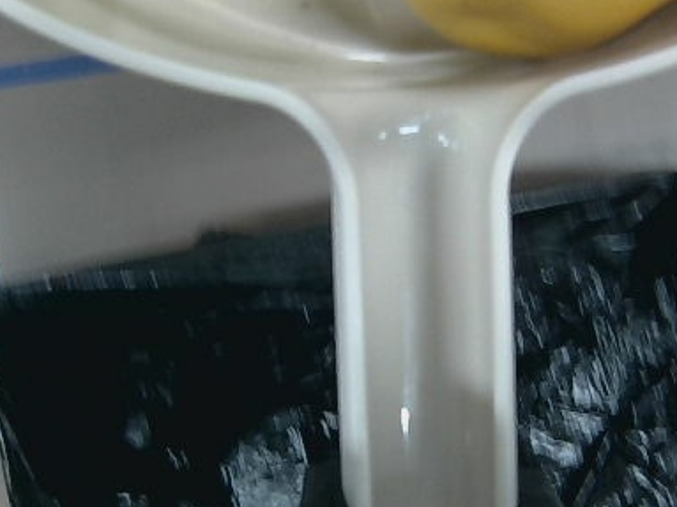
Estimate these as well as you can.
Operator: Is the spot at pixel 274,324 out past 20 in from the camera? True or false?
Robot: False
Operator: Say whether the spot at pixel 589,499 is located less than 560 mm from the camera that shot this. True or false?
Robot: True
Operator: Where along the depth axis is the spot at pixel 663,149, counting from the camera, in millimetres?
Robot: Roughly 397 mm.
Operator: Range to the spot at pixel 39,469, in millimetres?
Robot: 334 mm from the camera.
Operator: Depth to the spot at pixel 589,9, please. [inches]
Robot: The spot at pixel 589,9 sits about 6.7 in away.
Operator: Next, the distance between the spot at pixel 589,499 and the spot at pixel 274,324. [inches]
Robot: Somewhere around 6.7 in.
